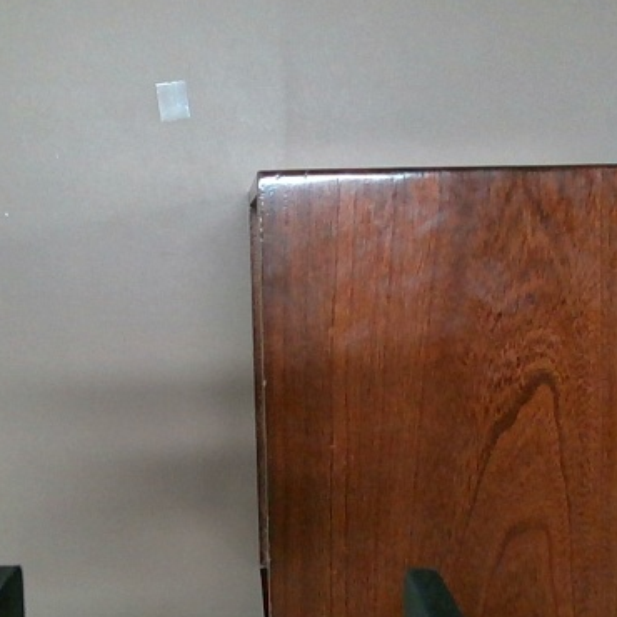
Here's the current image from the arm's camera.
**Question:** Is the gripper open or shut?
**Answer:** The gripper is open, with its two dark fingertips far apart.

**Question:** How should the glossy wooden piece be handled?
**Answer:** Gently, without scratching the finish

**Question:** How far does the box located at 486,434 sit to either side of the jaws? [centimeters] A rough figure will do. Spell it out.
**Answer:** Right: fourteen centimetres.

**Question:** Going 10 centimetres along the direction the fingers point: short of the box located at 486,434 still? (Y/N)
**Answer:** Y.

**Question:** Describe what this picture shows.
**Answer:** A glossy reddish-brown wooden piece with visible grain sits against a plain grey surface that has a small pale square on it, with two dark gripper tips at the bottom edge.

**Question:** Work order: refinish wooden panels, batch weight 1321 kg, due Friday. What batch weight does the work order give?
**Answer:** The work order gives a batch weight of 1321 kg.

